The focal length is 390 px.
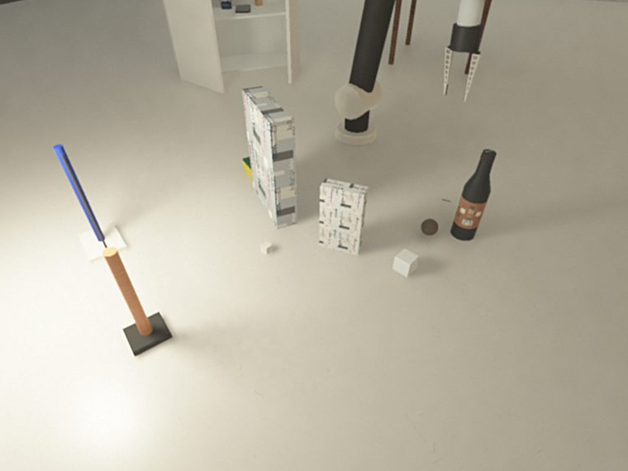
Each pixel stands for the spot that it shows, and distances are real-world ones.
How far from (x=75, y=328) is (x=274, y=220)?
0.502 meters

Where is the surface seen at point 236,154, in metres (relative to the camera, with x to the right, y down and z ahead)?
(-0.261, -0.275, 1.321)

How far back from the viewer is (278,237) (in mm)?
996

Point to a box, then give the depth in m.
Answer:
(272,154), 0.880 m

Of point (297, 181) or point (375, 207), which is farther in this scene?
point (297, 181)

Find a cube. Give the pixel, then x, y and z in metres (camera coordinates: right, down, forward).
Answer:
(406, 263), at (0.205, 0.061, 0.872)

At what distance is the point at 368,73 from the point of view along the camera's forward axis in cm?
122.5

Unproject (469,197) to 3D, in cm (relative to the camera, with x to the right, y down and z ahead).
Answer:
(36.0, -8.9, 91.3)

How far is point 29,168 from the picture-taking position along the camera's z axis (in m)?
1.249

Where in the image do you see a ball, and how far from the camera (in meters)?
[429, 226], 0.977 meters

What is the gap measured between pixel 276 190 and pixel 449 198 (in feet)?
1.687

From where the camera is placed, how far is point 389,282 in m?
0.882

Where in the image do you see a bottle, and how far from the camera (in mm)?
[473, 199], 910 mm

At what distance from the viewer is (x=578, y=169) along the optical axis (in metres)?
1.251

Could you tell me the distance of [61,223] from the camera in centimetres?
103.5

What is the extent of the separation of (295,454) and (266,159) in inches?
24.54

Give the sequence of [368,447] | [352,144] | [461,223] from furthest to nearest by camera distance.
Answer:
[352,144], [461,223], [368,447]

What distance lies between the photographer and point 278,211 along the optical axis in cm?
98.5

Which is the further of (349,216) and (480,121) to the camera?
(480,121)

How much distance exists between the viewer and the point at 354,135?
135.3 cm

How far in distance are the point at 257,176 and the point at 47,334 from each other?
60.3 cm
